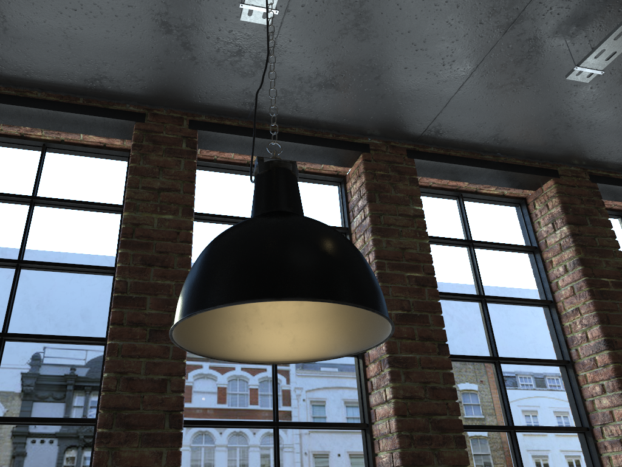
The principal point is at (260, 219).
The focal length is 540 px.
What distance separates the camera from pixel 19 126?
2.68 metres

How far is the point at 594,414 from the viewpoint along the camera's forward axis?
2.73 m

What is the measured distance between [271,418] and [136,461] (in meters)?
0.69

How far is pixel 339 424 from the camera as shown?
2453mm

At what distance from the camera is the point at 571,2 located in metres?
2.21

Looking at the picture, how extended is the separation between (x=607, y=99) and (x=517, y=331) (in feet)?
4.28

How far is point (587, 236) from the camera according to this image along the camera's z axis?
303cm

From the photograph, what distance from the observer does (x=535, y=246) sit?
3.23 m

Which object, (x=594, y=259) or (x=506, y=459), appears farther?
(x=594, y=259)

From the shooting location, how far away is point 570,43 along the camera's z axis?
2.41 meters

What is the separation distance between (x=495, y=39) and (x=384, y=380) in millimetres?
1594

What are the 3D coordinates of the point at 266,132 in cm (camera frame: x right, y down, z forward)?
(3, -46, 282)

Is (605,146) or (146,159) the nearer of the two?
(146,159)

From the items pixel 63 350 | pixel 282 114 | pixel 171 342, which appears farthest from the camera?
pixel 282 114

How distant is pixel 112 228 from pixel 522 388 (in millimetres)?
2281

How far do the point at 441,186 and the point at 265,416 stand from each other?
68.4 inches

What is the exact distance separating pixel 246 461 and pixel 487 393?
130 cm

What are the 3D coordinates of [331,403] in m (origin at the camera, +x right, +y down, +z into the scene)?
(0.34, 0.87, 2.53)

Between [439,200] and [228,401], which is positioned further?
[439,200]

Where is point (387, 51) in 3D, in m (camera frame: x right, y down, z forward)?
(0.58, -0.76, 2.43)

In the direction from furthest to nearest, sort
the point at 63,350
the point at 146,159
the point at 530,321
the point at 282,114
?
the point at 530,321 > the point at 282,114 > the point at 146,159 > the point at 63,350

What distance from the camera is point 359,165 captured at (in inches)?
116

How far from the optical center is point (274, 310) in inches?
60.7
